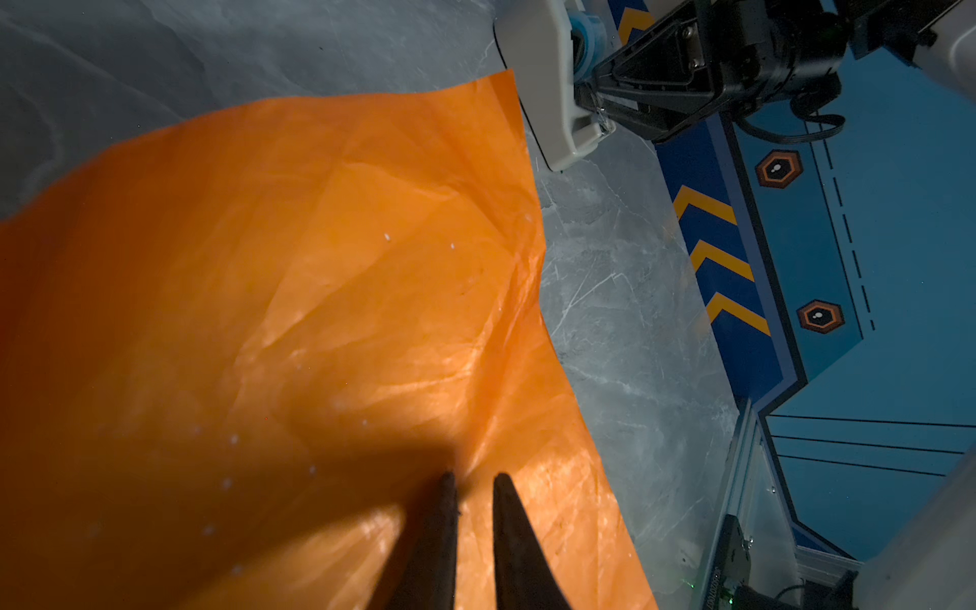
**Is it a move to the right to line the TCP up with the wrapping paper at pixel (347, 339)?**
no

